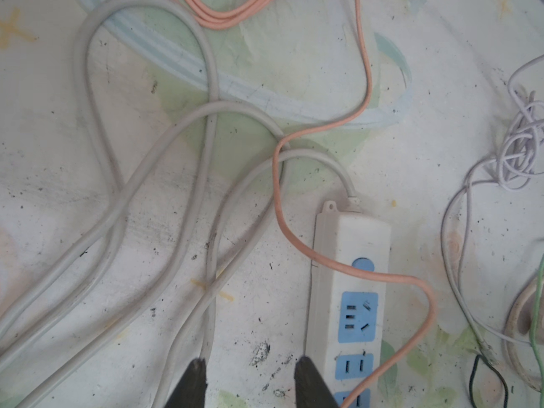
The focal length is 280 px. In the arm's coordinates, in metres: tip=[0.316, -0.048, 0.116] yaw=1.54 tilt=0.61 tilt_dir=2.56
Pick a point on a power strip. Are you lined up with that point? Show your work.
Power strip: pixel (352, 243)
Spot straight below the gripper: (199, 308)
Offset right in the picture ≈ 0.107 m
Offset up in the picture ≈ 0.037 m
Picture right, in the arm's axes = (cos(yaw), sin(yaw)) = (cos(1.54), sin(1.54)) = (0.031, 1.000)
Picture up, in the arm's axes = (-sin(yaw), cos(yaw)) = (-1.000, 0.031)
Move = offset right * picture right + offset up * picture up = 0.107 * (0.031, 1.000) + 0.037 * (-1.000, 0.031) = (-0.034, 0.108) m
Goal = tip + move = (0.316, -0.048) + (-0.034, 0.108) = (0.282, 0.060) m
Distance to move = sqrt((-0.034)^2 + 0.108^2) = 0.113 m
Lined up (within 0.02 m)? 0.113 >= 0.02, so no
